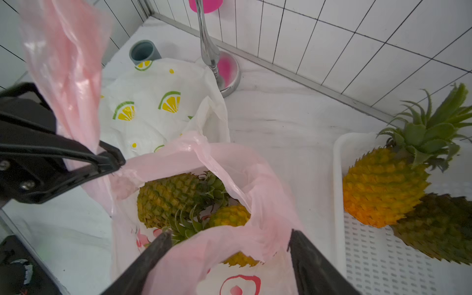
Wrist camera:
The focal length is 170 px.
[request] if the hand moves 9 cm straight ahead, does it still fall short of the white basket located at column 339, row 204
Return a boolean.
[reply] true
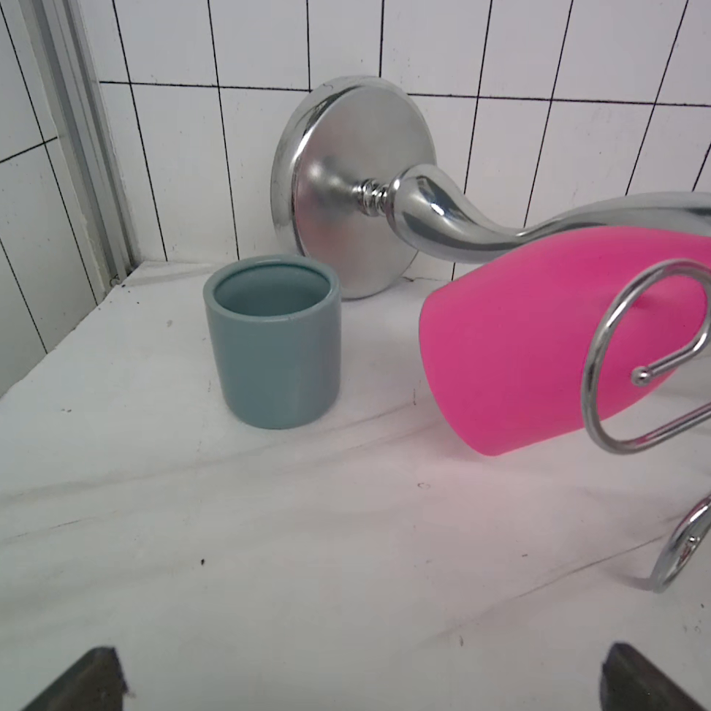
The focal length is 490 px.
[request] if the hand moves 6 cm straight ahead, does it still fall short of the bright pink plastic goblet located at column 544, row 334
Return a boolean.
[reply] true
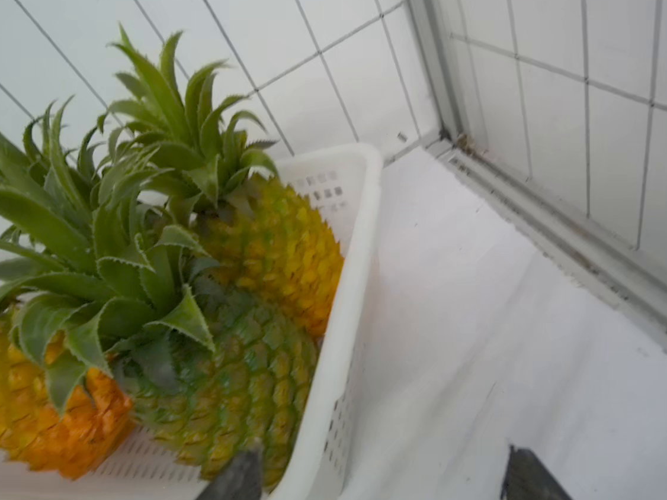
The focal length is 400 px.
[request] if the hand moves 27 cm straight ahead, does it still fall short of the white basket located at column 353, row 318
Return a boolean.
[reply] false
